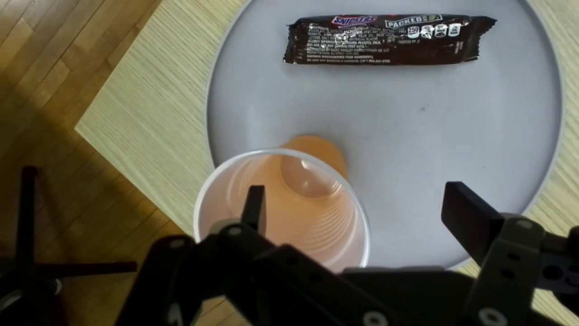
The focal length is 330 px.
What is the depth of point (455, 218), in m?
0.150
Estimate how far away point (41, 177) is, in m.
1.385
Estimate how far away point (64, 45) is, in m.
1.217
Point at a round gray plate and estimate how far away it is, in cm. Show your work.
Pixel: (431, 126)
Opposite edges: (208, 133), (559, 133)
Apparent span = 559 − 208 = 351 px
Real span ≈ 27.1 cm
Depth = focal length × real span ÷ apparent span = 330 × 27.1 ÷ 351 = 25.5 cm
